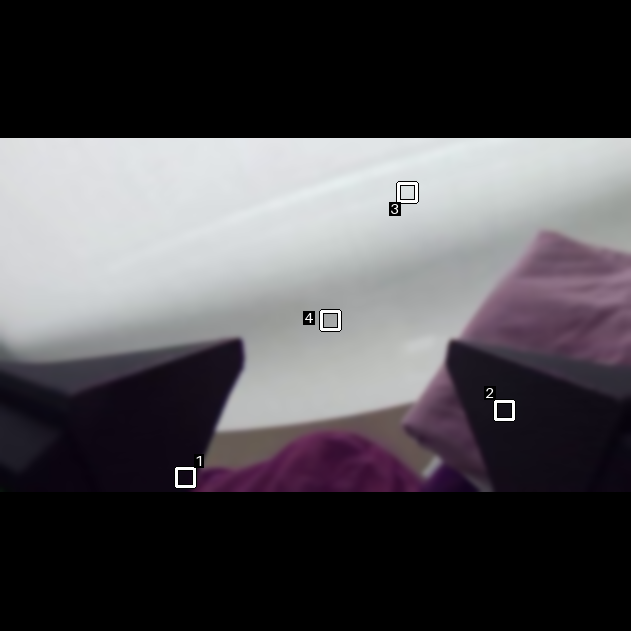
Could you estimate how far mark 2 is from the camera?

Roughly 7.3cm

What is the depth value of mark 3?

Roughly 30.8cm

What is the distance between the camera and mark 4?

Roughly 40.0cm

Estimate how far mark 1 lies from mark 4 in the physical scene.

Roughly 32.8cm

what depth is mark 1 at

Roughly 7.7cm

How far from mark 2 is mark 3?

Roughly 27.4cm

